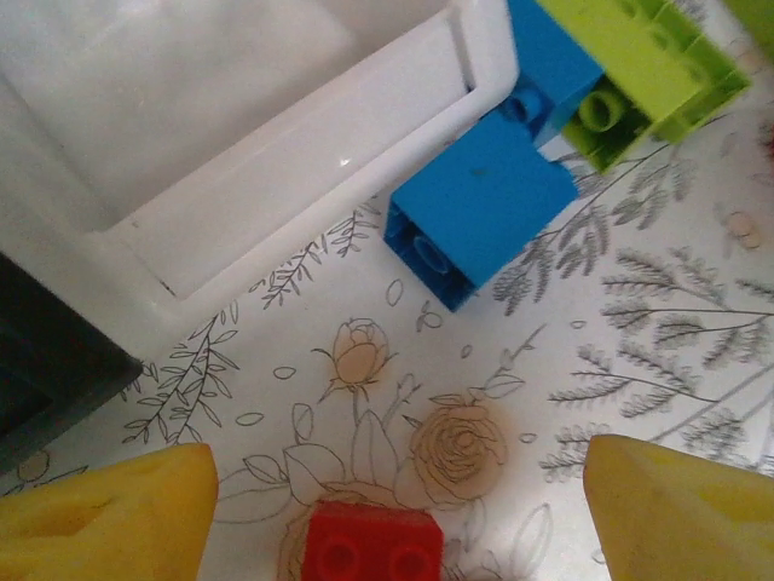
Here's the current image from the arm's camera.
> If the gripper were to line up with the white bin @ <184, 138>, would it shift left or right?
left
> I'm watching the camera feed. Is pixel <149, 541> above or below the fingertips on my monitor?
In the image, pixel <149, 541> is below the fingertips.
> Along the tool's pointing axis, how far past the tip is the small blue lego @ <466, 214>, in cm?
4.3 cm from the fingertips.
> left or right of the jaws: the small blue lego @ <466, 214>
Right, no doubt.
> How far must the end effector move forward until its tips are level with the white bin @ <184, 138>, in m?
Around 0.084 m forward.
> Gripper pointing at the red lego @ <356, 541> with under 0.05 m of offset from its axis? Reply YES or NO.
YES
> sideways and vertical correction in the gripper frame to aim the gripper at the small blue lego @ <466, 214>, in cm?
Move 1.6 cm right and 3.8 cm up.
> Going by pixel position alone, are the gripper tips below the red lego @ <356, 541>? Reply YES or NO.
NO.
